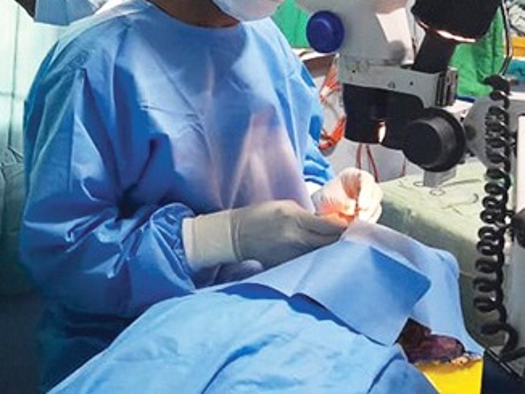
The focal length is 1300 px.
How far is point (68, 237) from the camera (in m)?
2.06
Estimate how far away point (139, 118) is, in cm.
214.9
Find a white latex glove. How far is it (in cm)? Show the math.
Location: (256, 233)
Edges: (184, 242), (345, 225)
Size in the image = √((345 − 184)² + (242 − 225)²) = 162 px
Real size ≈ 25.9 cm
Distance = focal length × real size / size in the image = 1300 × 25.9 / 162 = 207.8 cm
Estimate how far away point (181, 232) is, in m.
2.10
